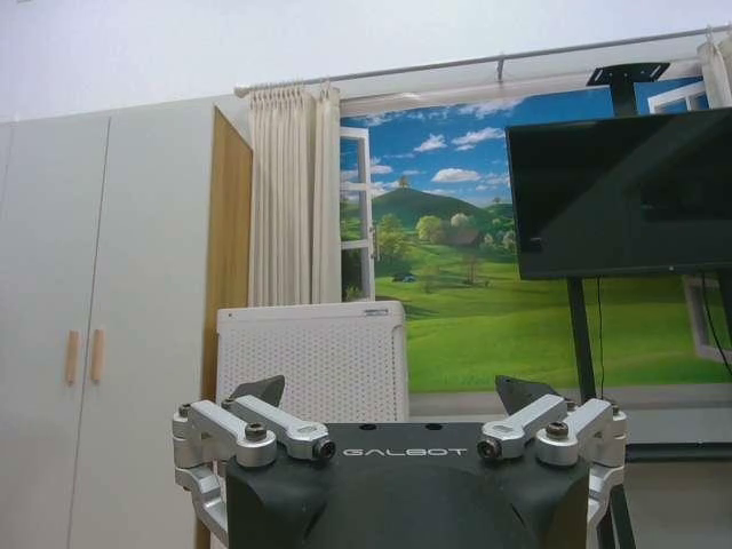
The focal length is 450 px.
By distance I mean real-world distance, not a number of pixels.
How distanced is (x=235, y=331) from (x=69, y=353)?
579 mm

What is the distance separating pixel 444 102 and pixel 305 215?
80.0 cm

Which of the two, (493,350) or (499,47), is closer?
(493,350)

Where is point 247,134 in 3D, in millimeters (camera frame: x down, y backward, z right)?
(-663, -2024, -537)

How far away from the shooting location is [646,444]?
154.4cm

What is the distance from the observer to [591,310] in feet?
5.596

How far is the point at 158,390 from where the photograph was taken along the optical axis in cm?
138.3

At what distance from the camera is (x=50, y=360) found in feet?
4.760

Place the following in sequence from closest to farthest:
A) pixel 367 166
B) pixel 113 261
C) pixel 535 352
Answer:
pixel 113 261 < pixel 535 352 < pixel 367 166

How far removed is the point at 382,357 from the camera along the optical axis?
4.184 feet

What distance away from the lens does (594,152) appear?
1.553 meters

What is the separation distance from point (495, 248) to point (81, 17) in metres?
2.546

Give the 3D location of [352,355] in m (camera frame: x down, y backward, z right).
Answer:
(0.210, -1.287, -0.040)

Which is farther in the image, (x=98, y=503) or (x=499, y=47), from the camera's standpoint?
(x=499, y=47)

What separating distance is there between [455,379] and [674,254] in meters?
0.858

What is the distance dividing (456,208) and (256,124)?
0.924 meters

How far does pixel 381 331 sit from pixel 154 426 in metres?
0.751

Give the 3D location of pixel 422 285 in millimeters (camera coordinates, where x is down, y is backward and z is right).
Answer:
(16, -1827, 225)

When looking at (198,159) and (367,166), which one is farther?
(367,166)

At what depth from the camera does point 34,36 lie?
2485mm

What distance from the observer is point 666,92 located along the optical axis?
1.828m

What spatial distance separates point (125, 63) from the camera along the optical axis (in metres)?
2.343

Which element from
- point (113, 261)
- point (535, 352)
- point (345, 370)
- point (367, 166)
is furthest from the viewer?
point (367, 166)
